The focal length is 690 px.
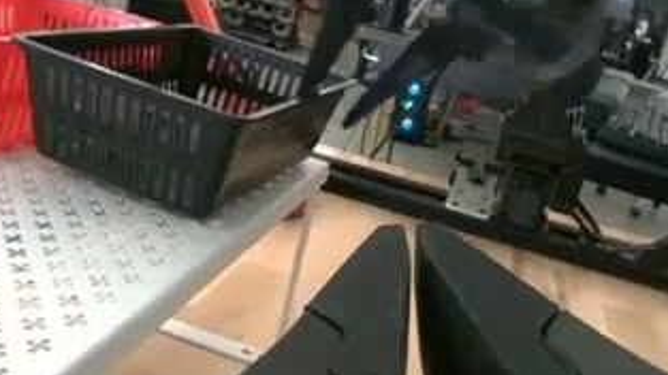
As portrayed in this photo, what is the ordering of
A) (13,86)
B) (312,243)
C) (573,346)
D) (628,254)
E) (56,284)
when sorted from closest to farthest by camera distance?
(573,346) < (56,284) < (13,86) < (312,243) < (628,254)

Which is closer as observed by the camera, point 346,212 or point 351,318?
point 351,318

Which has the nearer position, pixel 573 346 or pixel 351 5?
pixel 573 346

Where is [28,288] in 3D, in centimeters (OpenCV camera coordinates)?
(-9.6, 3.1, 22.2)

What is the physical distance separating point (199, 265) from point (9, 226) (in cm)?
7.0

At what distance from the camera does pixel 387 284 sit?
83mm

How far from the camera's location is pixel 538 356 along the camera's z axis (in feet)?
0.216

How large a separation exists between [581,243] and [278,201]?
0.513 metres

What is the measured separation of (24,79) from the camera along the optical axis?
1.001 ft

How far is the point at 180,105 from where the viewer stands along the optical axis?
27.0 cm

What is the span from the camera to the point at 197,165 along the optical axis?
0.279 m

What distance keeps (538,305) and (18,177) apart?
10.79 inches

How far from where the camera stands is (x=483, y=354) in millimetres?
73

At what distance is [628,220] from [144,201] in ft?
3.098

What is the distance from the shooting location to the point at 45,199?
28.5 centimetres

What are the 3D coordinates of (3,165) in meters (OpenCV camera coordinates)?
(-0.147, -0.010, 0.309)

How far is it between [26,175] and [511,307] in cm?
27.3

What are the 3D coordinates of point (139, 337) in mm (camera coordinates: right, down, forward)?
(-61, 47, 223)

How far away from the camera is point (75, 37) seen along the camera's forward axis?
1.044 feet

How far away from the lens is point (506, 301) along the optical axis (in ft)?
0.257

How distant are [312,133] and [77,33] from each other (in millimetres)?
128

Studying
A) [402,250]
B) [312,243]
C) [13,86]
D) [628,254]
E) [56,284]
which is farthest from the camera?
[628,254]

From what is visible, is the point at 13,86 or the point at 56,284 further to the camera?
the point at 13,86
